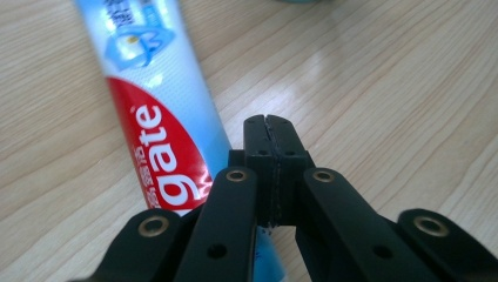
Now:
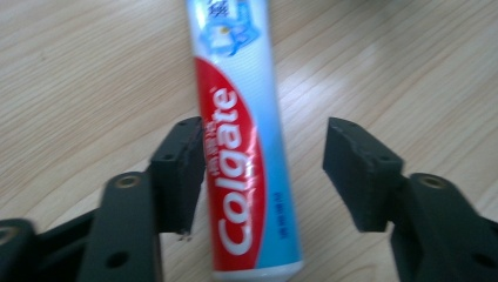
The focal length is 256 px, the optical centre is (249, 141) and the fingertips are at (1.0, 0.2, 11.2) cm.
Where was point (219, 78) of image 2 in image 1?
[136, 94]
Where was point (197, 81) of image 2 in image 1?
[115, 105]
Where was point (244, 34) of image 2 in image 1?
[156, 39]
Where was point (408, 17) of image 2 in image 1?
[353, 24]
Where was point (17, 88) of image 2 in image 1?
out of view
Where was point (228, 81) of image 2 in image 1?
[147, 96]
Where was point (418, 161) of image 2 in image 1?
[369, 179]
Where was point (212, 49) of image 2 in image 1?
[122, 64]
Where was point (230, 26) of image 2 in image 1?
[138, 33]
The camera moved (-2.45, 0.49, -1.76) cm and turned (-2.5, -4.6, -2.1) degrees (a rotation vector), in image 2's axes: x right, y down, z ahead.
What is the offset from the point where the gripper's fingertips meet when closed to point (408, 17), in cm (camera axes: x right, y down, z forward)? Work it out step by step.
Same point in image 1: (353, 24)
Lens distortion: small
Corrected for the turn = (353, 24) rotated by (2.5, 4.6, 2.1) degrees = (385, 10)
Shift in x = 385 - 408 = -23 px
Pixels from centre = 385 - 249 = 136 px
Depth = (focal length * move right - pixels from centre * move ahead) / shift = (256 * (-2.45) - 136 * (-1.76)) / (-23) = (-627.2 - (-239.36)) / (-23) = -387.84 / (-23) = 16.9 cm
Right of the camera: about 10.6 cm
Down from the camera: about -8.3 cm
Offset = (right, down, depth) - fingertips = (10.6, -8.3, 16.9) - (1.0, 0.2, 11.2) = (9.6, -8.5, 5.7) cm
Between the fingers? no
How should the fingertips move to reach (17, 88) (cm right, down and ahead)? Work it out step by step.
Same point in image 1: out of view, so can't triangulate
Estimated depth: about 15.0 cm
Right of the camera: about -13.8 cm
Down from the camera: about -3.1 cm
Offset = (right, down, depth) - fingertips = (-13.8, -3.1, 15.0) - (1.0, 0.2, 11.2) = (-14.8, -3.3, 3.8) cm
Between the fingers? no
